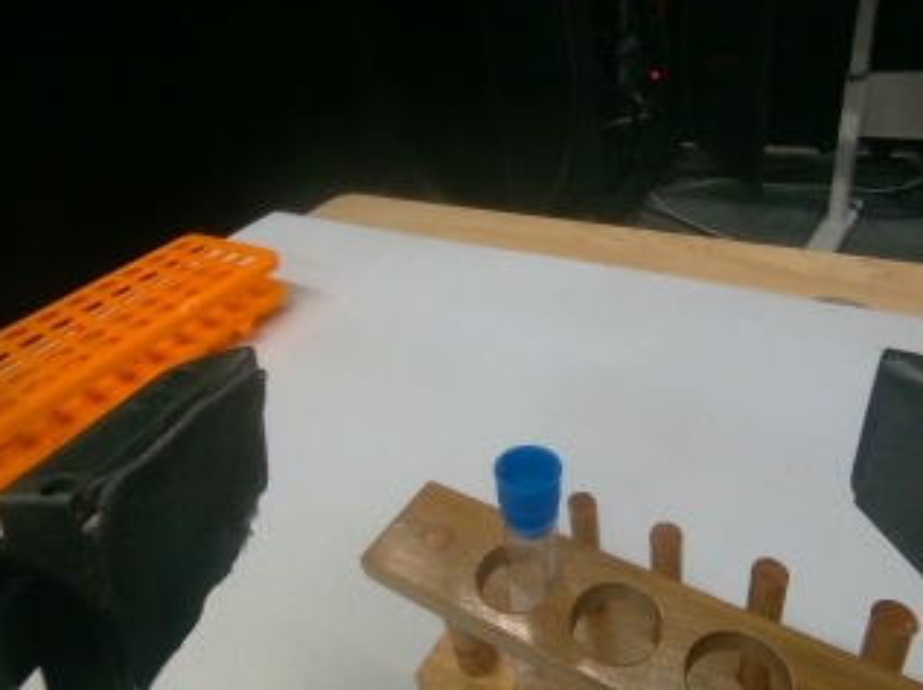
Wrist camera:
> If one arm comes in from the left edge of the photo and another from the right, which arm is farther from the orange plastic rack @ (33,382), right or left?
right
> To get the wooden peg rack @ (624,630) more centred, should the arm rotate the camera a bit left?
no
